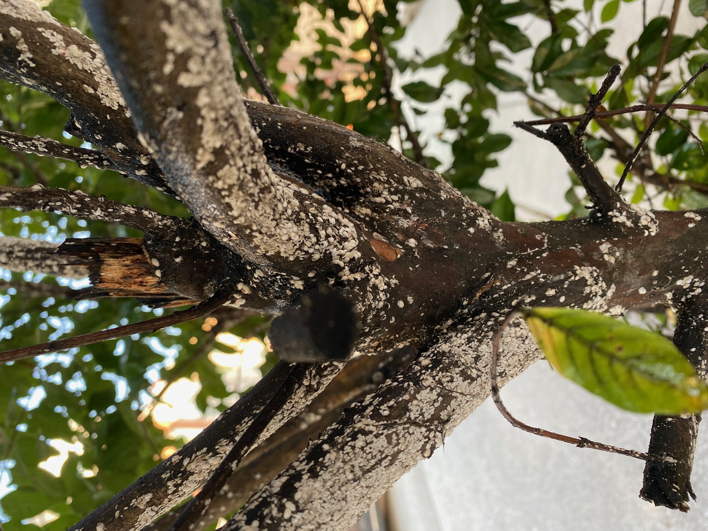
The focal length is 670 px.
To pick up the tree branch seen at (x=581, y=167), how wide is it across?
10 mm
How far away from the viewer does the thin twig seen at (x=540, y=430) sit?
239 mm
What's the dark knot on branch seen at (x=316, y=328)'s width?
29 mm
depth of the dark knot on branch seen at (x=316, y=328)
212 mm
